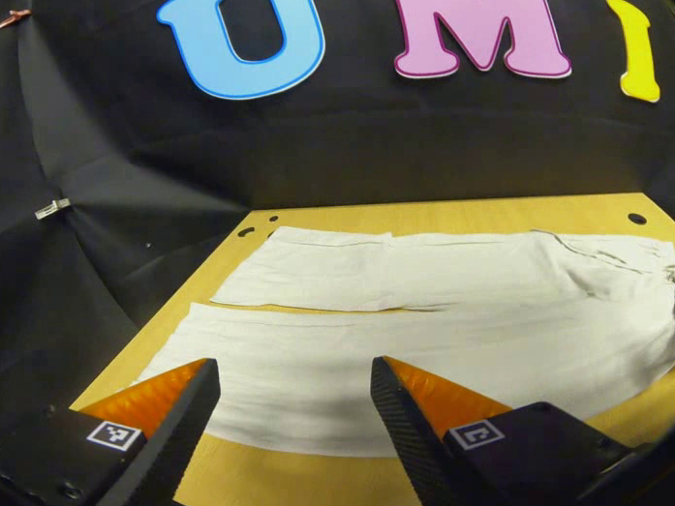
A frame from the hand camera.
**depth from camera for the cuffs near (190, 343)
a: 40.6 cm
b: 19.8 cm**
a

**I want to know how far point (344, 419) is from the camera.
a: 41.7 cm
b: 28.3 cm
c: 19.3 cm
d: 13.1 cm**
b

**Let me know the depth of point (103, 148).
a: 31.2 cm
b: 59.0 cm**
b

**From this vantage point, how far off is point (303, 265)?
a: 55.0 cm
b: 120.7 cm**
a

**I'd like to know the distance between the cuffs near (190, 343) and point (96, 167).
a: 34.6 cm
b: 107.2 cm
c: 60.9 cm**
c

**quick check: point (96, 167) or point (217, 342) closer to cam?
a: point (217, 342)
b: point (96, 167)**
a

**Camera distance of point (188, 35)?
a: 39.2 cm
b: 9.4 cm
c: 19.2 cm
d: 4.6 cm**
a

